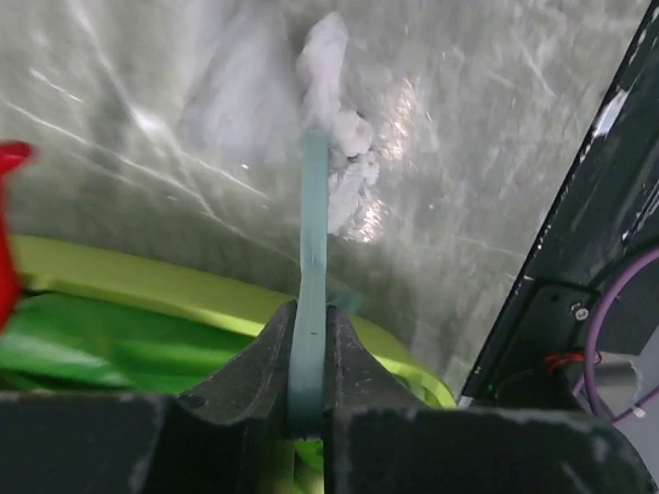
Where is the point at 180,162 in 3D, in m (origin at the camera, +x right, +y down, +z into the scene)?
(-0.090, -0.051, 0.289)

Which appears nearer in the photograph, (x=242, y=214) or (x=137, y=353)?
(x=137, y=353)

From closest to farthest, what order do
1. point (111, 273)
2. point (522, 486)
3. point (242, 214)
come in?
point (522, 486) < point (111, 273) < point (242, 214)

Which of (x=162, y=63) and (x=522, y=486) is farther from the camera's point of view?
(x=162, y=63)

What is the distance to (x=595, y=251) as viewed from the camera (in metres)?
0.33

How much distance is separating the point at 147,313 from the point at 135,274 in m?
0.04

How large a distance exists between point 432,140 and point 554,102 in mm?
77

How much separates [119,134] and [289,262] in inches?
5.13

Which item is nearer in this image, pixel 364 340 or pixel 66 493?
pixel 66 493

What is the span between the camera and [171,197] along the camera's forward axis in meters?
0.30

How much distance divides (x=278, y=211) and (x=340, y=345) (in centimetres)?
21.1

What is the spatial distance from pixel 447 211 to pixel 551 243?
8.1 cm

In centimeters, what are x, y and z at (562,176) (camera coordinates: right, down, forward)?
(15.3, -4.6, 31.0)

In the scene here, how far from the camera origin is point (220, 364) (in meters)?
0.23

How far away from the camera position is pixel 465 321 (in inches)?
14.05

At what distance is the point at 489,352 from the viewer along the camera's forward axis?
0.37 meters

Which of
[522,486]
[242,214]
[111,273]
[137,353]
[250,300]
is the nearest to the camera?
[522,486]

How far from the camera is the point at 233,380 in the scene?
3.31 inches

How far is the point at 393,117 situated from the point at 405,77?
0.077ft

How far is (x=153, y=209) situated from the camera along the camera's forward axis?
30.1cm

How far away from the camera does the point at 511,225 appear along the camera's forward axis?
32.3cm

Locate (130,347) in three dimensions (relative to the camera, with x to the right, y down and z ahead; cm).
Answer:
(-9.5, 4.8, 22.5)

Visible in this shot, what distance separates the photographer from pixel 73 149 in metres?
0.28
